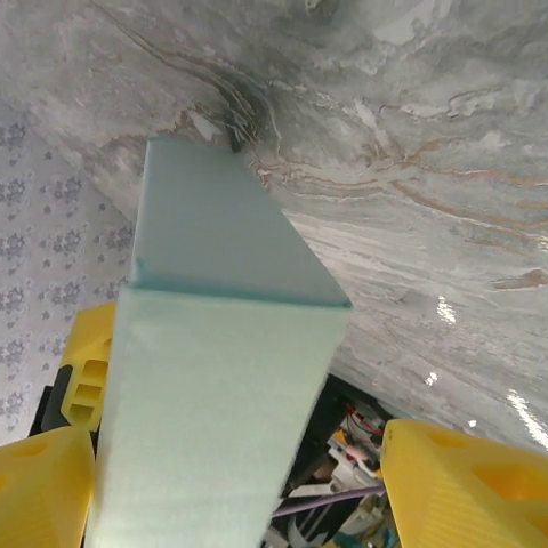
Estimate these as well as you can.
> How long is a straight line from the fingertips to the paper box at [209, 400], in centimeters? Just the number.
1.6
